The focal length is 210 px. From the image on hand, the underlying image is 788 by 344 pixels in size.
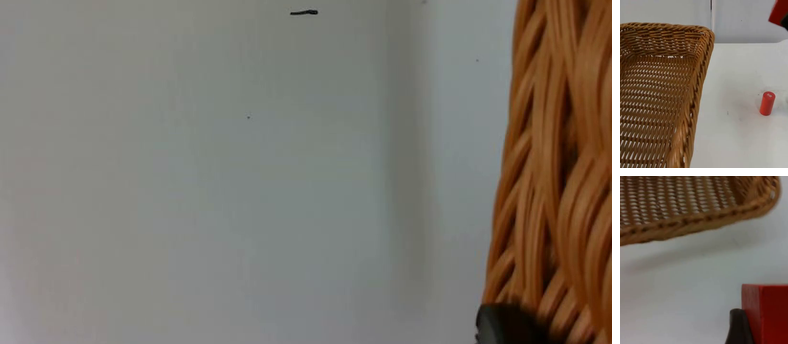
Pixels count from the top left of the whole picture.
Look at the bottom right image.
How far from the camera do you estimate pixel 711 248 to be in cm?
45.3

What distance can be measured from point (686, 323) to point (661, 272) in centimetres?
11.2

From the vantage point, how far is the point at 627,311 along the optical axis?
40.2 cm

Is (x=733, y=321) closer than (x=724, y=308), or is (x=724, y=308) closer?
(x=733, y=321)

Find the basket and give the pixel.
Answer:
(684, 207)

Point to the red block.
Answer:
(782,314)

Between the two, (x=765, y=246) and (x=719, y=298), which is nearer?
(x=719, y=298)

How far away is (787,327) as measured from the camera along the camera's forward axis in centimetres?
7.9

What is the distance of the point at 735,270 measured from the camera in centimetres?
43.8

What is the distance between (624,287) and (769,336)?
1.262ft

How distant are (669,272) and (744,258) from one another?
0.16m

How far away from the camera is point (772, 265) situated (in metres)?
0.45

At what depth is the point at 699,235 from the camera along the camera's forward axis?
461mm

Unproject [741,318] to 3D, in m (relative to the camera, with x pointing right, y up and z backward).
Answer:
(0.018, -0.028, -0.100)

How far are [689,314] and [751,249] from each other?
0.618 ft

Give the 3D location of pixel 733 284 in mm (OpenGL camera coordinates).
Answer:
(59, -48, -427)

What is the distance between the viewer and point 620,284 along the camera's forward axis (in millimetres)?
419

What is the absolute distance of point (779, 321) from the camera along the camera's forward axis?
7.9 cm

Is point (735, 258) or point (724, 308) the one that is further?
point (735, 258)
